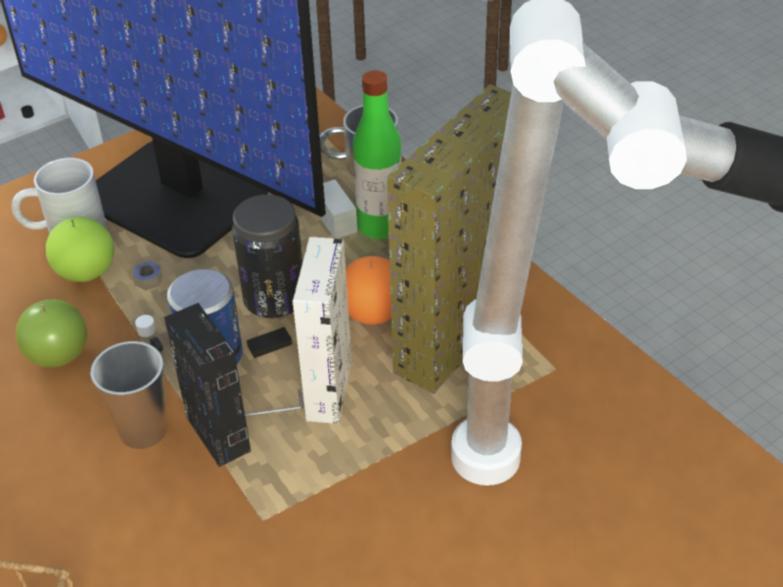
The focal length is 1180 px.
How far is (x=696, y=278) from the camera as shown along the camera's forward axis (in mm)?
2529

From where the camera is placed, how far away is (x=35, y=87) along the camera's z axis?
307.2 cm

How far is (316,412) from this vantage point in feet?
4.319

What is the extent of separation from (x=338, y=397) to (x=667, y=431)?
14.47 inches

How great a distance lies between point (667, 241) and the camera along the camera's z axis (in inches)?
102.98

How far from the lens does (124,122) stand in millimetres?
1569

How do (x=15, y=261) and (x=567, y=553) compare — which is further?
(x=15, y=261)

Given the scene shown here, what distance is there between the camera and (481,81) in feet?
10.075

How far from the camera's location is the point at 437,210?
116.5cm

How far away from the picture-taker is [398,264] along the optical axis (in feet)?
4.094

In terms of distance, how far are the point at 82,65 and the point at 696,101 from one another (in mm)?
1869

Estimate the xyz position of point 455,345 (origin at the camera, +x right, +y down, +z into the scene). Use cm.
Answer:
(7.3, 6.0, 135.0)

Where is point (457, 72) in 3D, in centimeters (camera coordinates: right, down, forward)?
(17.3, -57.9, 310.2)

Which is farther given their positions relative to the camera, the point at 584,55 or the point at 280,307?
the point at 280,307

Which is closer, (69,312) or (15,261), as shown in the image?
(69,312)

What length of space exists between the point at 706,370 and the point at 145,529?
4.654 ft

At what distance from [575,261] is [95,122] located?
44.93 inches

